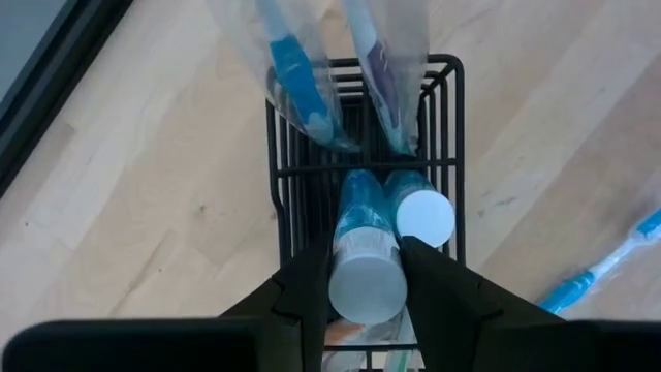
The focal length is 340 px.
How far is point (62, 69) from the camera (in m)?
0.218
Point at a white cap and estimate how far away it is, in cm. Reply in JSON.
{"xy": [426, 211], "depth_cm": 12.0}
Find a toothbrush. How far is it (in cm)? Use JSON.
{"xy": [570, 290], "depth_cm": 21.7}
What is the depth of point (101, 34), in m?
0.223
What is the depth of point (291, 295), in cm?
6.7
